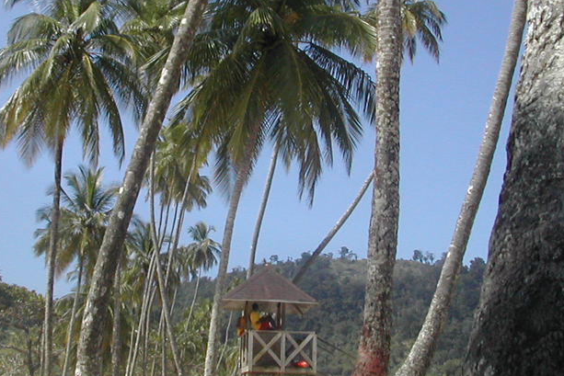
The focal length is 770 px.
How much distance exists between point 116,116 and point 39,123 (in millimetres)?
2420

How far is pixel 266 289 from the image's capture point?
18.9 metres

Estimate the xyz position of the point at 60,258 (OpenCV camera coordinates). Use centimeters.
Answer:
(-1019, 326, 3489)

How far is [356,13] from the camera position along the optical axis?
21326mm

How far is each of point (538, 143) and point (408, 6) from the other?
79.4 ft

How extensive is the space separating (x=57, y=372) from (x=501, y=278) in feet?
183

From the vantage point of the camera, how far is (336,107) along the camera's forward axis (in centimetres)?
1925

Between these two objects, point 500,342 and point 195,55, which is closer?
point 500,342

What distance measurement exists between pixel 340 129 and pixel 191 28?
8258 mm

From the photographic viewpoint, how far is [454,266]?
13662 mm

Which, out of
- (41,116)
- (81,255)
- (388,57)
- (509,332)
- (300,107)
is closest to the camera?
(509,332)

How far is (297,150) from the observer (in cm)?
1947

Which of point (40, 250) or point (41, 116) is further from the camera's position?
point (40, 250)

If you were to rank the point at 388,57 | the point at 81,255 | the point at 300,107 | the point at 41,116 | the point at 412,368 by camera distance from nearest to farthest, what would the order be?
the point at 388,57, the point at 412,368, the point at 300,107, the point at 41,116, the point at 81,255

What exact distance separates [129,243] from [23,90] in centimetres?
1920

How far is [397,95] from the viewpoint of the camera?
10.1 m

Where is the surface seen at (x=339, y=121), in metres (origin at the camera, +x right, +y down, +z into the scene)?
(1.44, -1.65, 19.26)

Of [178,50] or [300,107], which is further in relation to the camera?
[300,107]

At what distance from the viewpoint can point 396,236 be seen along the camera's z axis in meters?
9.65

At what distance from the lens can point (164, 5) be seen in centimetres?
2348

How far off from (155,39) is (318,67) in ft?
21.4

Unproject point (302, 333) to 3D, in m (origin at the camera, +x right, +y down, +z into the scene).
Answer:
(0.46, 3.37, 18.01)

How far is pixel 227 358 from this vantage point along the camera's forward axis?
50.9 meters
